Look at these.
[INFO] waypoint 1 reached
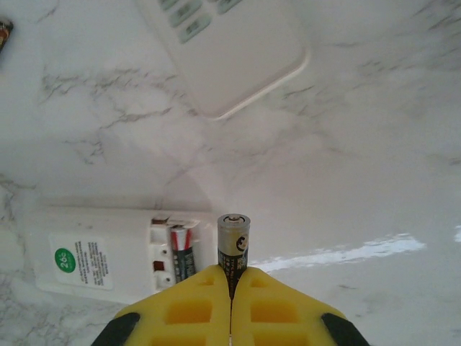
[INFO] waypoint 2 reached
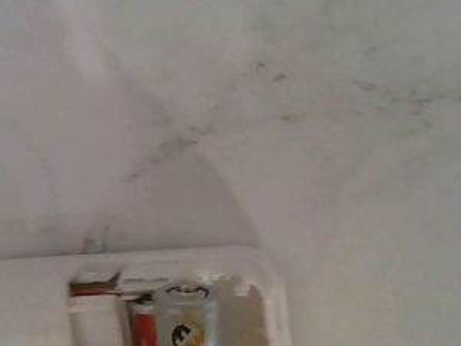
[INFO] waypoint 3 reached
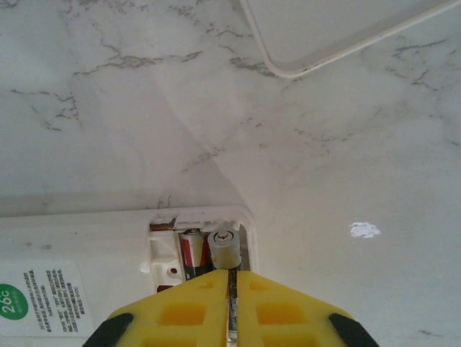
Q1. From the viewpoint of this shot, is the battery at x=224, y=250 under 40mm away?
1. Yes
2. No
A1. 2.

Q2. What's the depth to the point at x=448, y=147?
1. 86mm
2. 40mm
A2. 1.

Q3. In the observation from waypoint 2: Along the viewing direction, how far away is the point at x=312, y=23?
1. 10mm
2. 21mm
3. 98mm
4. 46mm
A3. 3.

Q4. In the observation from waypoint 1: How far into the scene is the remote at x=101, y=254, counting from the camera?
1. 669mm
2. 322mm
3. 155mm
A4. 3.

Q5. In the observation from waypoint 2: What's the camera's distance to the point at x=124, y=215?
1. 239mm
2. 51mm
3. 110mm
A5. 3.

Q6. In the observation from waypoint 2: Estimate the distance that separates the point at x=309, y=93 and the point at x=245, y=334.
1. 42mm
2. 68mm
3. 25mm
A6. 1.

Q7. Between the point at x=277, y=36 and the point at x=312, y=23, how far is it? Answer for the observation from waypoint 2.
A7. 6mm

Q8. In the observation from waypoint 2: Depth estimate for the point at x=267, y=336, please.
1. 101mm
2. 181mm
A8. 1.

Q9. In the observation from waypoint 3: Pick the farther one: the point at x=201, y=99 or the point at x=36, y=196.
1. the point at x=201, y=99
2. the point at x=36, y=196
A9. 2.

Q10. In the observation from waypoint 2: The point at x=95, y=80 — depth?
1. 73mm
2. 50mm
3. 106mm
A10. 3.

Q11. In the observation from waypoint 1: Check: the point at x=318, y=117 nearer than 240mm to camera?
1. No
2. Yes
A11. 2.

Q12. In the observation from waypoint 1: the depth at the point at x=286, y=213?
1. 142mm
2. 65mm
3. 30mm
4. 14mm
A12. 1.

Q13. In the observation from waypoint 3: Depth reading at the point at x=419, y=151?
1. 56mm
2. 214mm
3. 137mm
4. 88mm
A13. 4.

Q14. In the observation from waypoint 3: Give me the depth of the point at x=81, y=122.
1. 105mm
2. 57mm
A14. 1.

